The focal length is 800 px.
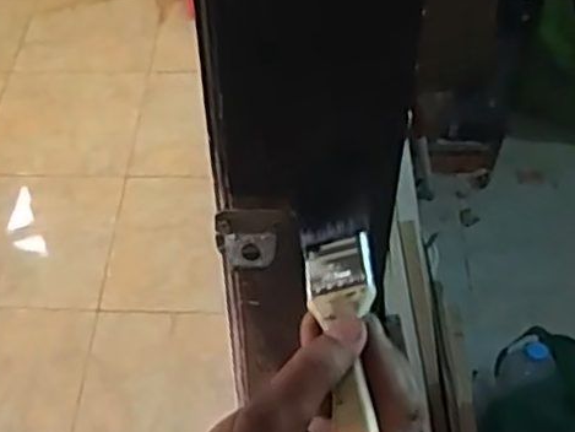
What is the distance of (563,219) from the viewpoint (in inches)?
71.51

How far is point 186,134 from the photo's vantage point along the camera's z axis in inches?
79.52

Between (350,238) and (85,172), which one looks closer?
(350,238)

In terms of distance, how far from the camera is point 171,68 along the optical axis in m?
2.185

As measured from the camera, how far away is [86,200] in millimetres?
1870

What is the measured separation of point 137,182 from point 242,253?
149.7cm

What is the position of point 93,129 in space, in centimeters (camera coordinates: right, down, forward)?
(-49.6, -22.1, 203.0)

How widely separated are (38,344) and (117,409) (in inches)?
9.34

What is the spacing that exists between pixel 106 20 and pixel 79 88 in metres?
0.288

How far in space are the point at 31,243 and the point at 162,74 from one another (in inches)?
24.32

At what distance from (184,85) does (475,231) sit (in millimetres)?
847

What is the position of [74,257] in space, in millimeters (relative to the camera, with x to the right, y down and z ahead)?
(-480, 92, 1775)

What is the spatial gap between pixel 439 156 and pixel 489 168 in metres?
0.117

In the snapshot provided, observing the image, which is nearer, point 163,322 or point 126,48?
point 163,322

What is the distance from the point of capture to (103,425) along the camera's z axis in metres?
1.552

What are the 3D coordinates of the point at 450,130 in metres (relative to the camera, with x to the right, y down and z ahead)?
(0.361, -0.189, 1.830)

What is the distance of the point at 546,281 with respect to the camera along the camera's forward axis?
1.723 meters

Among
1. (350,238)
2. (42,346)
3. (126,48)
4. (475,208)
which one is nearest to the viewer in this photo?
(350,238)

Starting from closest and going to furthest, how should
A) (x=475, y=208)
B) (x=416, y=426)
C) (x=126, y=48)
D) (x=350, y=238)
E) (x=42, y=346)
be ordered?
(x=416, y=426) < (x=350, y=238) < (x=42, y=346) < (x=475, y=208) < (x=126, y=48)

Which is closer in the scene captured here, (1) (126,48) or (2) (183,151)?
(2) (183,151)

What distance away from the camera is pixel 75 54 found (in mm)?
2200

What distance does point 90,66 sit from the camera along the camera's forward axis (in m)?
2.181

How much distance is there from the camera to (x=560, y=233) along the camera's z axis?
70.54 inches
